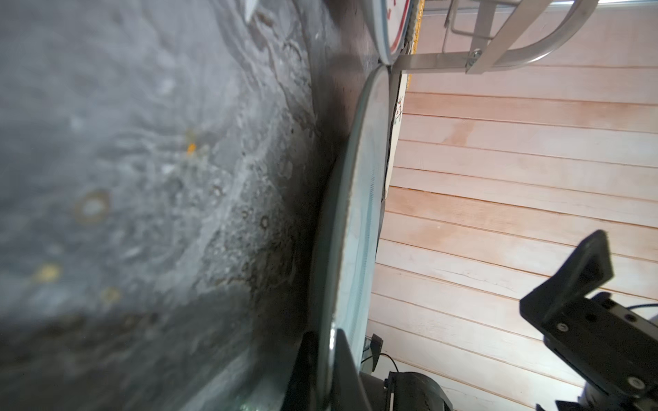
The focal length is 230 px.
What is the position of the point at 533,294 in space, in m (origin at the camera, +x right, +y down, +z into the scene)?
(0.161, 0.066, 0.187)

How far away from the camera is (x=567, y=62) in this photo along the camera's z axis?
561mm

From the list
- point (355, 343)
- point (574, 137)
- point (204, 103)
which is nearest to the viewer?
point (204, 103)

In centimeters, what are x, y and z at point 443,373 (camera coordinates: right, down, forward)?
(29.5, 40.8, 60.0)

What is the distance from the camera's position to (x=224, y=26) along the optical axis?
0.154 feet

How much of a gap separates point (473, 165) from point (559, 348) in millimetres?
501

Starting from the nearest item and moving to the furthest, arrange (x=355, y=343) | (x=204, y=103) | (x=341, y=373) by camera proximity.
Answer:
1. (x=204, y=103)
2. (x=341, y=373)
3. (x=355, y=343)

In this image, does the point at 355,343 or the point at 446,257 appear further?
the point at 446,257

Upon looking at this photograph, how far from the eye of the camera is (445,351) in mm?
601

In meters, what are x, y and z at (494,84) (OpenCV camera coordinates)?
(0.410, -0.280, 0.597)

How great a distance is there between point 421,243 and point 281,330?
584 mm

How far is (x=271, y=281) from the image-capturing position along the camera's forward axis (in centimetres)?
8.5

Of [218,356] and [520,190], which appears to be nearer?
[218,356]

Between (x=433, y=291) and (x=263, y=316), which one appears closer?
(x=263, y=316)

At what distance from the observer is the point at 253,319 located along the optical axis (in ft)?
0.253

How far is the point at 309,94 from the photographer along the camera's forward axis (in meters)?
0.090

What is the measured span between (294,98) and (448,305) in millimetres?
672

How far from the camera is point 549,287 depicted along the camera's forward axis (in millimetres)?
176

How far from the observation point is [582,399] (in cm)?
19.8

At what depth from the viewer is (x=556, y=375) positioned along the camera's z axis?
546mm

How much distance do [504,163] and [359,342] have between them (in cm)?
60.8

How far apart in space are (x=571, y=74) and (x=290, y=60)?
0.785 m

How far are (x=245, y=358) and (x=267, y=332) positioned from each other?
0.014 metres
